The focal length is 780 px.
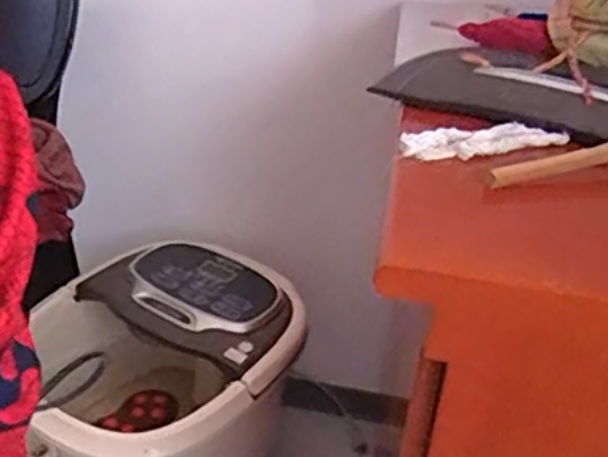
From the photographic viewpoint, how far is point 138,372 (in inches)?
50.19

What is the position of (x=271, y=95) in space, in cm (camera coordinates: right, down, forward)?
(-5.1, -20.8, 120.7)

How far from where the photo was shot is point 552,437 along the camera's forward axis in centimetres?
53.2

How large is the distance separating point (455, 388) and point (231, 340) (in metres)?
0.55

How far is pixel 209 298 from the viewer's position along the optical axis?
110.3cm

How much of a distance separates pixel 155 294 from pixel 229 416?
22.6cm

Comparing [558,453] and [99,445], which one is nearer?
[558,453]

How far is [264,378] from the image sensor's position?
3.342 feet

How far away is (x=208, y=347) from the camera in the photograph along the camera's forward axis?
104.6 cm

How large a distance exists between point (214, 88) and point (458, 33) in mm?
494

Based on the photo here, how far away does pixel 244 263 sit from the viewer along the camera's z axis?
1.19 metres

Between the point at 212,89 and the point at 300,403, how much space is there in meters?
0.58

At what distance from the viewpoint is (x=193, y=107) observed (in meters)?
1.25

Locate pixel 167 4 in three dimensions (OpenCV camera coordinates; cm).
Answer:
(-21.2, -34.7, 119.1)

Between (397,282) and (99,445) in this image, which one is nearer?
(397,282)

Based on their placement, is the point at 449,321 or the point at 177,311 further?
the point at 177,311

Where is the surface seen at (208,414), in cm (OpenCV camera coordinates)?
(-12.1, 23.4, 97.8)

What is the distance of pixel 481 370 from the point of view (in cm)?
51.3

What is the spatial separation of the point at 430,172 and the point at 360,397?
0.81 meters

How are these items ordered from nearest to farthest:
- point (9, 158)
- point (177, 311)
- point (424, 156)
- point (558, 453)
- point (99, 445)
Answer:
point (9, 158) < point (558, 453) < point (424, 156) < point (99, 445) < point (177, 311)

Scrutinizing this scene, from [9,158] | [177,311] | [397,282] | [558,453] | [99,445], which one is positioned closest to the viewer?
[9,158]

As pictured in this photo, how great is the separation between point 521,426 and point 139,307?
27.14 inches

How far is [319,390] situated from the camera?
1.39 meters
